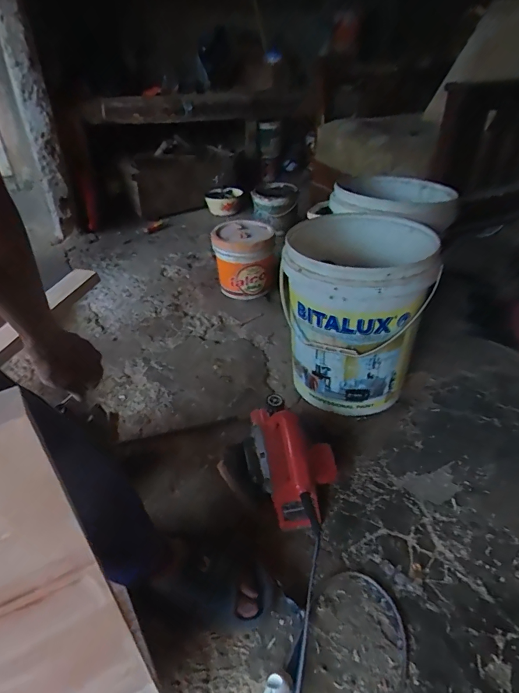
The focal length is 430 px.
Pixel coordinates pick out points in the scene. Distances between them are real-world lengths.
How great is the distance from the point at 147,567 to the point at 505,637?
52.2cm

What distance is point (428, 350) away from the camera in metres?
1.147

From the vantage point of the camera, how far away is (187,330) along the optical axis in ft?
4.114

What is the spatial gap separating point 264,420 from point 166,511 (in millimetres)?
251

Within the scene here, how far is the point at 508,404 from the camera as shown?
3.190 feet

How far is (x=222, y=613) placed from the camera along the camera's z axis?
0.606 m

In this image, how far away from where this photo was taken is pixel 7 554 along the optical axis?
22.5 centimetres

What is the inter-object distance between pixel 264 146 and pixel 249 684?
7.162ft

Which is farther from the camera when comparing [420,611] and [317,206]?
[317,206]

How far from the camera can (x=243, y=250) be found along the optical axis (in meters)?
1.253

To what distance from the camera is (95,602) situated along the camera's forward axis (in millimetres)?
290

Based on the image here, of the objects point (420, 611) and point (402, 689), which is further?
point (420, 611)

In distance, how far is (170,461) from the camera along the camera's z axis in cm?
84.9

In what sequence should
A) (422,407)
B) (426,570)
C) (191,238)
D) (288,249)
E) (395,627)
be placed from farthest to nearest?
1. (191,238)
2. (422,407)
3. (288,249)
4. (426,570)
5. (395,627)

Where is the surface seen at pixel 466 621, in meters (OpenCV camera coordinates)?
(0.305, 0.405, 0.626)

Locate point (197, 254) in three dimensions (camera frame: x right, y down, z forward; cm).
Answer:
(-24.0, -35.5, 163.3)

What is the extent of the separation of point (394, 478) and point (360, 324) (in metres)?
0.312

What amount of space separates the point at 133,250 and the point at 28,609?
1565 millimetres

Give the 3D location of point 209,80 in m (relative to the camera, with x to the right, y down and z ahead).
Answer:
(-0.244, -1.292, 2.068)

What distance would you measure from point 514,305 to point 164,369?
3.343 feet

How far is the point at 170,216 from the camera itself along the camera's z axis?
6.267 feet

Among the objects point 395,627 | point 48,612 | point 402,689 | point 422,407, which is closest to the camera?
point 48,612

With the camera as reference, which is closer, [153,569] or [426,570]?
[153,569]
